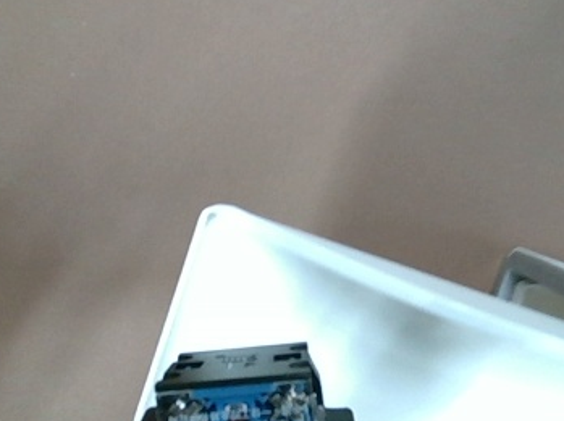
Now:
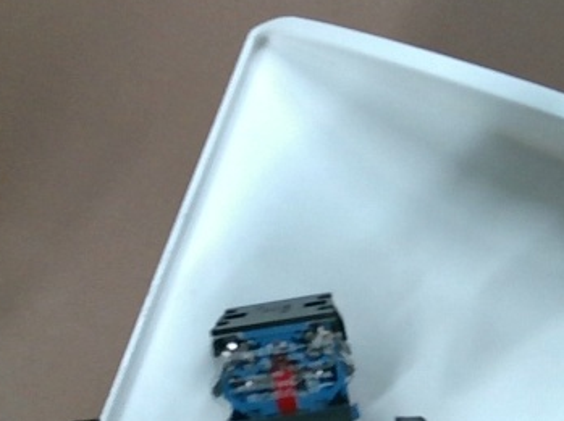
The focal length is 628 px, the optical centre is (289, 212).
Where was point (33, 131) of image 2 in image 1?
[23, 237]
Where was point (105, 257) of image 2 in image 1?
[94, 344]
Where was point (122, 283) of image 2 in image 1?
[110, 365]
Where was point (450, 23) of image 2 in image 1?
[386, 123]
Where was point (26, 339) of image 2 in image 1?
[28, 420]
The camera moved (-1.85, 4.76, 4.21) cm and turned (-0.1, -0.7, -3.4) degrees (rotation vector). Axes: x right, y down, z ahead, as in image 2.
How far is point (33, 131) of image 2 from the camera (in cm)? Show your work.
In image 1: (23, 237)
Lens distortion: small
With the camera's turn undone = (23, 237) rotated by (0.1, 0.7, 3.4) degrees = (31, 220)
Parallax in y = 220 - 131 = 89 px
Pixels from centre = 220 - 212 = 8 px
Depth = (focal length * move down - pixels from centre * move ahead) / parallax = (628 * 4.76 - 8 * 4.21) / 89 = (2989.28 - 33.68) / 89 = 2955.6 / 89 = 33.2 cm
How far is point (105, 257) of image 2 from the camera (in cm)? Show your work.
In image 1: (94, 344)
Lens distortion: small
With the camera's turn undone = (94, 344) rotated by (0.1, 0.7, 3.4) degrees = (95, 331)
Parallax in y = 331 - 257 = 74 px
Pixels from centre = 331 - 212 = 119 px
Depth = (focal length * move down - pixels from centre * move ahead) / parallax = (628 * 4.76 - 119 * 4.21) / 74 = (2989.28 - 500.99) / 74 = 2488.29 / 74 = 33.6 cm
